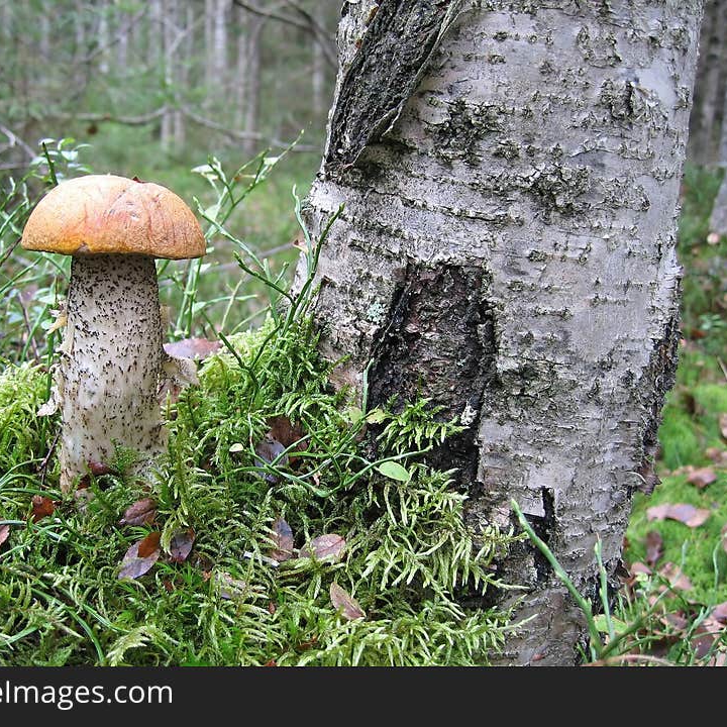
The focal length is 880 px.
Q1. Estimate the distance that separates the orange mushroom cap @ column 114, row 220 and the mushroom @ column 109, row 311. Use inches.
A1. About 2.1 inches apart.

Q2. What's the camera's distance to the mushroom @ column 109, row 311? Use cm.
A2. 41.6 centimeters or so.

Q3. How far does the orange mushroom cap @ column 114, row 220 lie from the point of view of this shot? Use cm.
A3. It's roughly 37.9 centimeters from the lens.

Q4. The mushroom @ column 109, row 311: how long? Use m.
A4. Best guess, 0.133 meters.

